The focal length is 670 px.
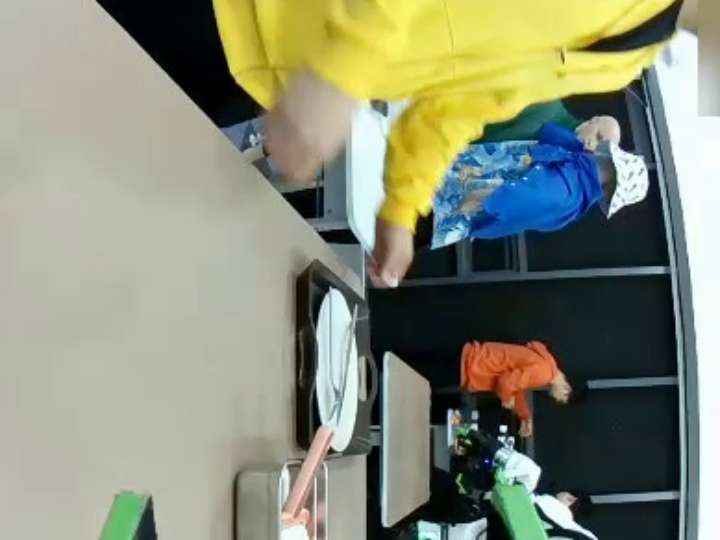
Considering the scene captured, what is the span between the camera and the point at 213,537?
1.998 ft

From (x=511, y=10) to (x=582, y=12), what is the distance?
0.09m

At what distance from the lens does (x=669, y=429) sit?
3.24 m

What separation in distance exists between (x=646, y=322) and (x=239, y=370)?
3196 mm

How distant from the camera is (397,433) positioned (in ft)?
7.91

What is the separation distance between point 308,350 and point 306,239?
0.575 feet

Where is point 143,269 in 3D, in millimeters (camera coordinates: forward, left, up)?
(526, 175, 2)

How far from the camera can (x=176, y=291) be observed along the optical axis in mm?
584

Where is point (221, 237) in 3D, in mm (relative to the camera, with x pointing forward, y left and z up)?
(692, 144, 35)

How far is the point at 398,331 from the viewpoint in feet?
12.41

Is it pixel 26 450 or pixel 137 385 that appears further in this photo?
pixel 137 385

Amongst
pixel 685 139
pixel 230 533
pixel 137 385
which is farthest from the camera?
pixel 685 139

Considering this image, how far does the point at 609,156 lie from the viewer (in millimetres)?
1915

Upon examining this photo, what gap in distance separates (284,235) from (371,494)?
1449mm

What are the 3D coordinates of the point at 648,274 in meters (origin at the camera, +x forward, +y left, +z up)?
(3.486, -1.591, -0.004)

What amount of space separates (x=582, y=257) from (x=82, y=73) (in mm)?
3483

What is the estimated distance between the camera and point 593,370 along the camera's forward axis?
344.3 centimetres

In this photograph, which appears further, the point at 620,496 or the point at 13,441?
the point at 620,496

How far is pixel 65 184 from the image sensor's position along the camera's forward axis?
1.404 ft

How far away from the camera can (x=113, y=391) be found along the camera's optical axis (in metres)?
0.47

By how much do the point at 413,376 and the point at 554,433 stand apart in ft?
3.44

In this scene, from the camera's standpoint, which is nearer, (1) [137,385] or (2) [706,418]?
(1) [137,385]

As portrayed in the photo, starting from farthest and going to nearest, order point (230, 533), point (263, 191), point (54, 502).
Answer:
point (263, 191) > point (230, 533) > point (54, 502)
